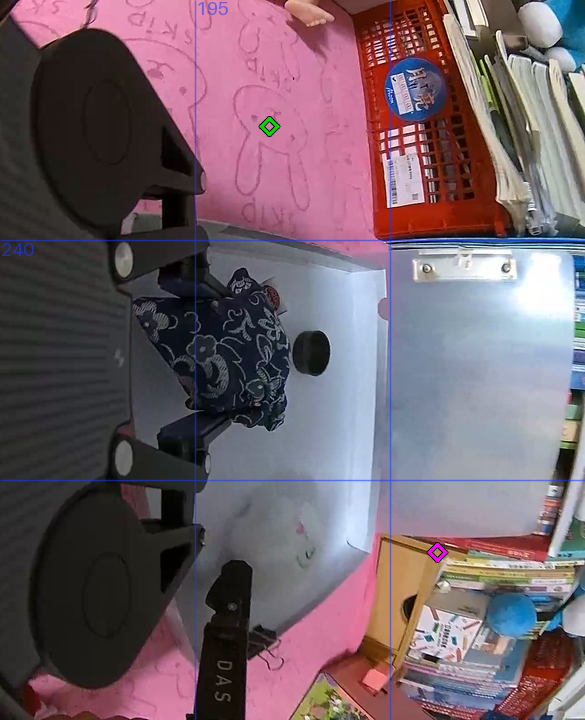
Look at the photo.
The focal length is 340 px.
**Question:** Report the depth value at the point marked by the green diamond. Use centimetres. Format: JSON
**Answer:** {"value_cm": 20.6}

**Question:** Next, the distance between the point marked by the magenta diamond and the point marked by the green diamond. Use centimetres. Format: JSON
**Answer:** {"value_cm": 48.5}

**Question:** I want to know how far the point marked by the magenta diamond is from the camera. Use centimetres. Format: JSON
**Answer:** {"value_cm": 35.1}

